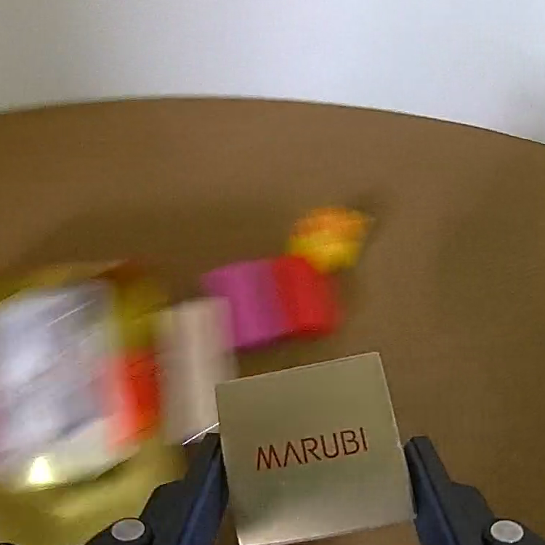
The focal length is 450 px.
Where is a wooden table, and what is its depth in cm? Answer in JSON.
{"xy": [469, 259], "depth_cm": 36.1}
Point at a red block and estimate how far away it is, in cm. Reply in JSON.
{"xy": [309, 296], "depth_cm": 29.0}
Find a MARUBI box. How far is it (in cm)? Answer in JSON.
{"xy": [316, 452], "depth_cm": 10.5}
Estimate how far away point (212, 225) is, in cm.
33.4
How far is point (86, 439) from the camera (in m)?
0.179
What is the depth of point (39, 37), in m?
0.346
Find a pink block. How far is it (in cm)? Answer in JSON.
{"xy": [243, 307], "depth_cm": 27.7}
